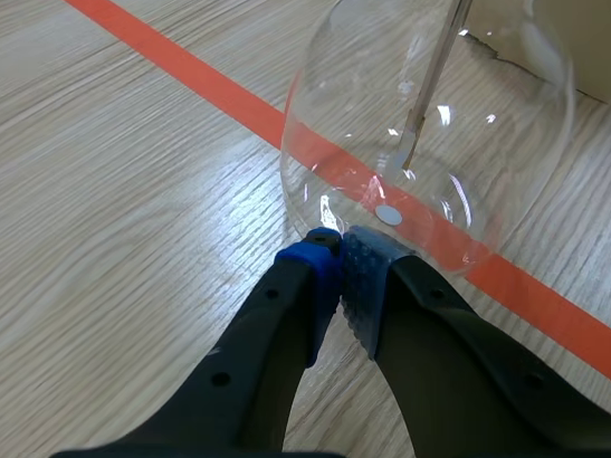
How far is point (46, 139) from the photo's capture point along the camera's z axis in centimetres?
20.9

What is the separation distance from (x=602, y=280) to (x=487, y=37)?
0.161 meters

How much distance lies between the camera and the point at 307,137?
244 millimetres

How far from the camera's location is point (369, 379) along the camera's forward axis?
15.5cm

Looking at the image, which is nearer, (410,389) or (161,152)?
(410,389)

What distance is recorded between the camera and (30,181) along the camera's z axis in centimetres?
19.5

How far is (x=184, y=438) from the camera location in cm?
6.7

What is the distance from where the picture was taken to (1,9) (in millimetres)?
264

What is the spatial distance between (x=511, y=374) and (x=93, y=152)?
0.645ft

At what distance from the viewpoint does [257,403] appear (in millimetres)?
77

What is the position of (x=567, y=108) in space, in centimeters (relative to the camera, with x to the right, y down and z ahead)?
(14.5, -6.6, 24.0)

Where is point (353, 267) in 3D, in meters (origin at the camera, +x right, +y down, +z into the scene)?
(0.015, 0.012, 0.140)

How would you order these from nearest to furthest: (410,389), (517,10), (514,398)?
(514,398)
(410,389)
(517,10)

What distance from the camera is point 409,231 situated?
0.216 meters

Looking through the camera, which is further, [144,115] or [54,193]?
[144,115]

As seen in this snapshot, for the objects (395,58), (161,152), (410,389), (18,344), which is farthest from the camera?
(395,58)

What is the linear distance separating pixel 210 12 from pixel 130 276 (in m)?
0.181

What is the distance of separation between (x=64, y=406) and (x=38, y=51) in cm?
19.8

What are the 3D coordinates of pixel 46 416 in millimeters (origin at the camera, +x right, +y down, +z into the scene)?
(-86, 62, 144)

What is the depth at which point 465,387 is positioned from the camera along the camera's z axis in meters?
0.089

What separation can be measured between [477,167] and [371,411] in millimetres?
130

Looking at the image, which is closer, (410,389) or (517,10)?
(410,389)
